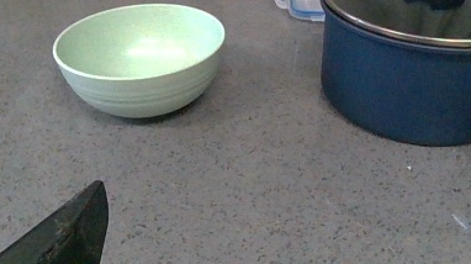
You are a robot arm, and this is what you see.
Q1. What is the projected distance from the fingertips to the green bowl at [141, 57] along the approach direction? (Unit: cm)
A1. The green bowl is 32.5 cm ahead.

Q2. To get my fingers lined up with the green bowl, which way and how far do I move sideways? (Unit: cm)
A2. Just about 11.7 cm left.

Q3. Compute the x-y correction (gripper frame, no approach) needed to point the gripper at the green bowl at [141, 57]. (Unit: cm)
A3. It's 11.7 cm left and 13.4 cm down in the gripper's frame.

